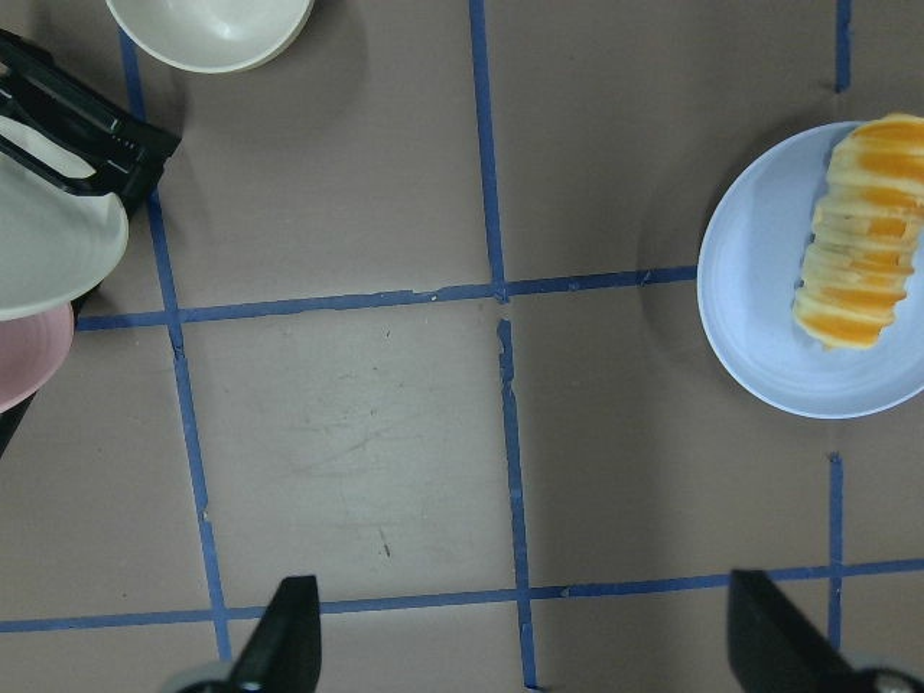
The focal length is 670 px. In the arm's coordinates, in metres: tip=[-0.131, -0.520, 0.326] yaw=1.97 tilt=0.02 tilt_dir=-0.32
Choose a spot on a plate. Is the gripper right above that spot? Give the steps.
Plate: at (758, 231)
Spot straight below the gripper: (491, 369)
Error right in the image ~ 0.188 m
Error up in the image ~ 0.095 m
Image right, in the arm's axes = (cos(yaw), sin(yaw)) = (cos(1.97), sin(1.97)) = (-0.389, 0.921)
Image up, in the arm's axes = (-sin(yaw), cos(yaw)) = (-0.921, -0.389)
Move = error right * image right + error up * image up = 0.188 * (-0.389, 0.921) + 0.095 * (-0.921, -0.389) = (-0.161, 0.136) m
Target = tip + move = (-0.131, -0.520) + (-0.161, 0.136) = (-0.292, -0.384) m
Distance to move = sqrt((-0.161)**2 + 0.136**2) = 0.211 m
Lined up (within 0.02 m)? 0.211 >= 0.02, so no
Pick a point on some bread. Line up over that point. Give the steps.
Bread: at (868, 220)
Spot straight below the gripper: (491, 369)
Error right in the image ~ 0.236 m
Error up in the image ~ 0.099 m
Image right, in the arm's axes = (cos(yaw), sin(yaw)) = (cos(1.97), sin(1.97)) = (-0.389, 0.921)
Image up, in the arm's axes = (-sin(yaw), cos(yaw)) = (-0.921, -0.389)
Move = error right * image right + error up * image up = 0.236 * (-0.389, 0.921) + 0.099 * (-0.921, -0.389) = (-0.183, 0.179) m
Target = tip + move = (-0.131, -0.520) + (-0.183, 0.179) = (-0.314, -0.341) m
Distance to move = sqrt((-0.183)**2 + 0.179**2) = 0.256 m
Lined up to begin with (within 0.02 m)? 0.256 >= 0.02, so no
